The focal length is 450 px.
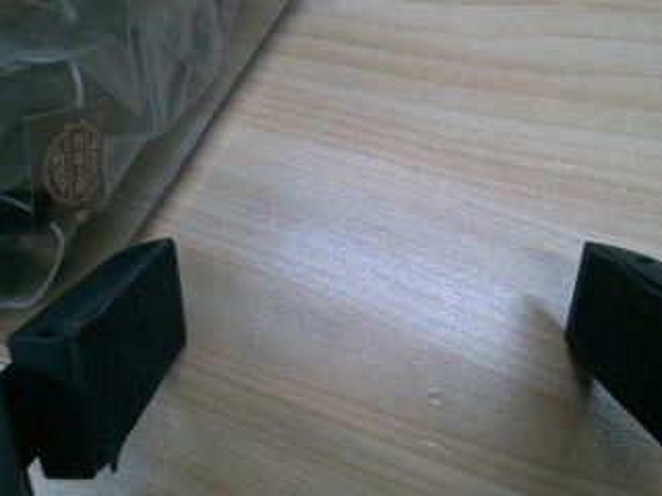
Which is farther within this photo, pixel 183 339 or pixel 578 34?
pixel 578 34

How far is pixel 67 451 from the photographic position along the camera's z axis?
0.205 feet

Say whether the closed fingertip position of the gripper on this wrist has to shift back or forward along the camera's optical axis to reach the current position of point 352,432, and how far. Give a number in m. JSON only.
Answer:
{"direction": "back", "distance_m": 0.021}

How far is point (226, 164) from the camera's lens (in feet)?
0.399

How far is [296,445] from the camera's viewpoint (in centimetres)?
9.1

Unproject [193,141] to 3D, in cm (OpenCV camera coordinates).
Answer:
(-3.7, -2.9, 12.2)

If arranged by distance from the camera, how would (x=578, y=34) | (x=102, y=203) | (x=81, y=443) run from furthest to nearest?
(x=578, y=34), (x=102, y=203), (x=81, y=443)

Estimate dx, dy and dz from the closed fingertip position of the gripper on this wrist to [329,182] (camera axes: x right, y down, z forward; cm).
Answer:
(-1.0, -2.4, 0.6)

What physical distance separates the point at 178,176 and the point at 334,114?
0.152 feet

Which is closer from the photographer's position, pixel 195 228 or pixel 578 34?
pixel 195 228

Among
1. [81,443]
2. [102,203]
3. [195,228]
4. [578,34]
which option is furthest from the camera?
[578,34]

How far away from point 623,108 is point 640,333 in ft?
0.282

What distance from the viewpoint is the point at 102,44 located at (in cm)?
8.0

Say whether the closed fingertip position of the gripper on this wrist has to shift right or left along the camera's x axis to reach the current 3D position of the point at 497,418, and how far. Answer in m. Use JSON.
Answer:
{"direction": "right", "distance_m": 0.024}

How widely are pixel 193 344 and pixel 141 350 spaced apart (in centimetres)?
2.6

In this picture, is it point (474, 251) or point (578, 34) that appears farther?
point (578, 34)

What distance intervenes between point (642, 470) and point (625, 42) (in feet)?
0.412

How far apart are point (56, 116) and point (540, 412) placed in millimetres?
106

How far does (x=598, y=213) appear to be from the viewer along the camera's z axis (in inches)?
4.44

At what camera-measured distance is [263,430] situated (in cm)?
9.2

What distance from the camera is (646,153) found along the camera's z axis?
12.1 centimetres

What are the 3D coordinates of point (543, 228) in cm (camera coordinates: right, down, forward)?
(5.3, -0.5, 11.1)

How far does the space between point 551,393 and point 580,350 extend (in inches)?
0.43

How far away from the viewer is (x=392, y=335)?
10.0cm

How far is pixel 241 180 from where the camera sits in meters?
0.119

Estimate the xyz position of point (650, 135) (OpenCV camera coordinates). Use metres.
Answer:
(0.089, -0.031, 0.124)

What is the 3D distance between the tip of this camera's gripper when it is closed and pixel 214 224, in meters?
0.042
